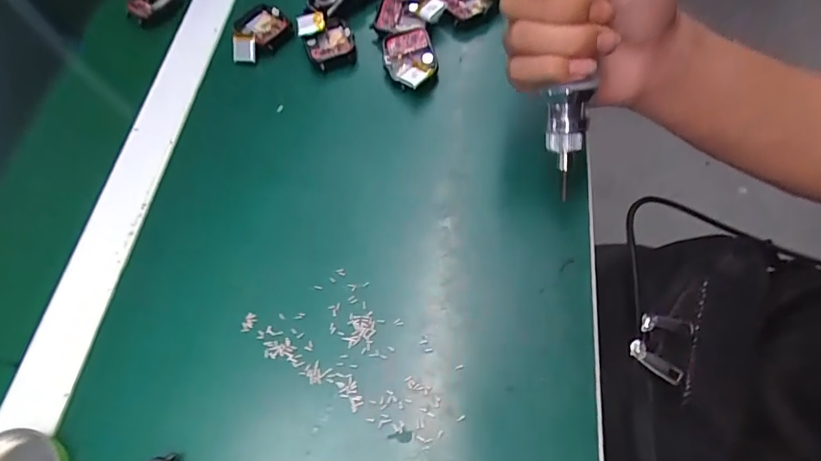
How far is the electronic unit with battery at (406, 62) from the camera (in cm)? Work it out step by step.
Opposite edges: (413, 28), (413, 90)
True span ≈ 4.7 cm
Span in the image = 90 - 28 = 62 px
Focal length ≈ 480 px
Distance = focal length · true span / span in the image = 480 · 4.7 / 62 = 36.4 cm
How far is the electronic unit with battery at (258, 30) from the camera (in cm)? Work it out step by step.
Opposite edges: (255, 6), (255, 64)
True span ≈ 4.8 cm
Span in the image = 64 - 6 = 58 px
Distance = focal length · true span / span in the image = 480 · 4.8 / 58 = 39.7 cm
